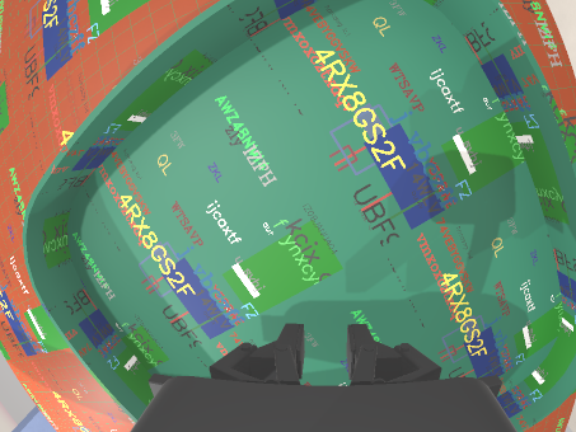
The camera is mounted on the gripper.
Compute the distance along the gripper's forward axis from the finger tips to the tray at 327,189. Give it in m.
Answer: 0.018 metres
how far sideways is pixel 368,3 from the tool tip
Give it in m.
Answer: right 0.021 metres
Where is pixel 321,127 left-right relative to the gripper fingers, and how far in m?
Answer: left 0.003 metres
